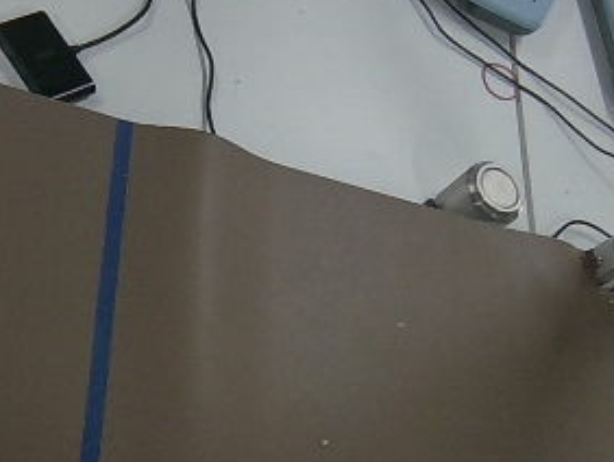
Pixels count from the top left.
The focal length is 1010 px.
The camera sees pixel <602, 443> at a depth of 0.695 m.
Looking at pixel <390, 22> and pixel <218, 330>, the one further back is pixel <390, 22>.
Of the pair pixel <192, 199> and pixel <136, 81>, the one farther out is pixel <136, 81>.
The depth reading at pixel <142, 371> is 0.563 m.
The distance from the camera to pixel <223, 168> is 0.646 m.
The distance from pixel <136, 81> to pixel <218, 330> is 0.264 m.
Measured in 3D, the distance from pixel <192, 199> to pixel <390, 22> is 0.392 m.
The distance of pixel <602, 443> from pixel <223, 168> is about 0.321 m.
